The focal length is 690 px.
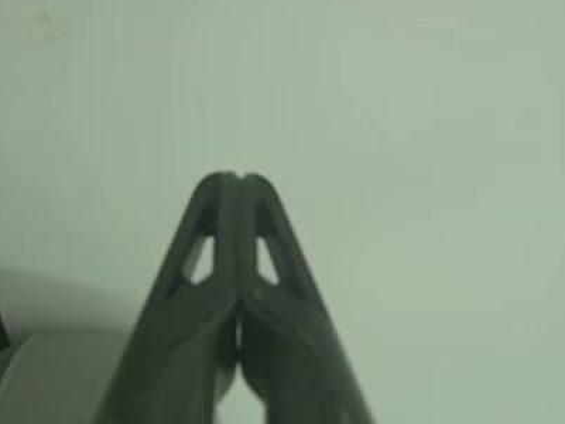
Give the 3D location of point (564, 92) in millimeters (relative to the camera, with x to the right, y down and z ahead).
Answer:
(243, -104, 601)

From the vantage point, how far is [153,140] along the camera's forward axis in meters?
0.664

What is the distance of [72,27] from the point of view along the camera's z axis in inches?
23.70

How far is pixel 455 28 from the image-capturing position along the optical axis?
1.956ft

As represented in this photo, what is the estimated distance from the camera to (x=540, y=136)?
62.1 centimetres

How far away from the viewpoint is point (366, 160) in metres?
0.669

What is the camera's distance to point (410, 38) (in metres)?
0.603

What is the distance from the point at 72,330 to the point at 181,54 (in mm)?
377

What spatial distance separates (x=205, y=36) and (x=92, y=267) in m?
0.302

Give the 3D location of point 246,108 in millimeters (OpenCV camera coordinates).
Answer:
(-33, -100, 644)

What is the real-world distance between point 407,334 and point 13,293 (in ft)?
1.465

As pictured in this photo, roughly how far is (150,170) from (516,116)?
34.9 centimetres

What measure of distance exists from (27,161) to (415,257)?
0.406 m

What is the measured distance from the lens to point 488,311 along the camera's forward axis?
2.341 feet

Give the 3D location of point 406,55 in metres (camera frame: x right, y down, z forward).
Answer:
(0.110, -0.140, 0.611)

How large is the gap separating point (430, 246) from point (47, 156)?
0.394m

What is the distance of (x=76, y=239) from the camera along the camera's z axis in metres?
0.734

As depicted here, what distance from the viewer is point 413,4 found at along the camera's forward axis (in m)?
0.589
